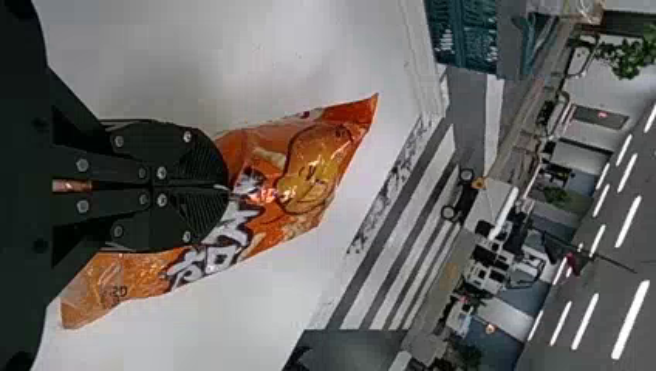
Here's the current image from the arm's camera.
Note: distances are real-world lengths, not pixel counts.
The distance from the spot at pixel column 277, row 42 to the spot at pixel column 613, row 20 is 9.61 m.
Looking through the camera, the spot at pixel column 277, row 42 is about 0.31 m away.
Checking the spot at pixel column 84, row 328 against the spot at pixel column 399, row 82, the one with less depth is the spot at pixel column 84, row 328.
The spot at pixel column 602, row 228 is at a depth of 9.08 m.
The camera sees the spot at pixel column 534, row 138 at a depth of 6.56 m.
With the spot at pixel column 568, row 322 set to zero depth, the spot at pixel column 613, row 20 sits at -1.07 m.
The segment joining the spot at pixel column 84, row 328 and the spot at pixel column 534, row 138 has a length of 7.61 m.
